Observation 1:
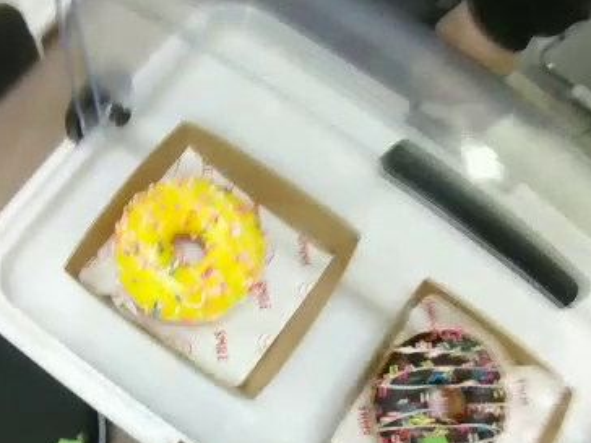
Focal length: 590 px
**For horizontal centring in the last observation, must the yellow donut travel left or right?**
Right.

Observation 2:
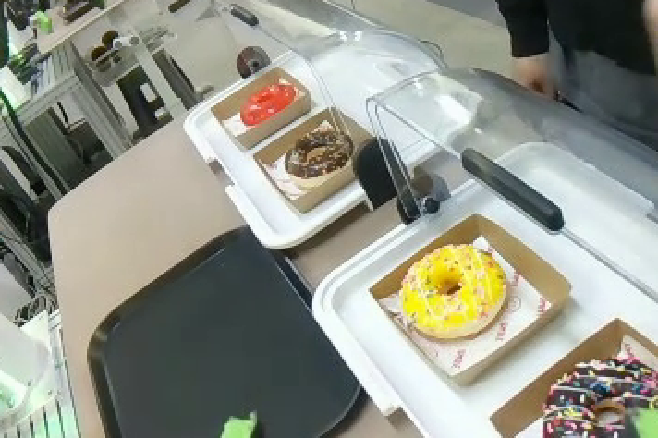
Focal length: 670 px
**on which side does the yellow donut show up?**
Right.

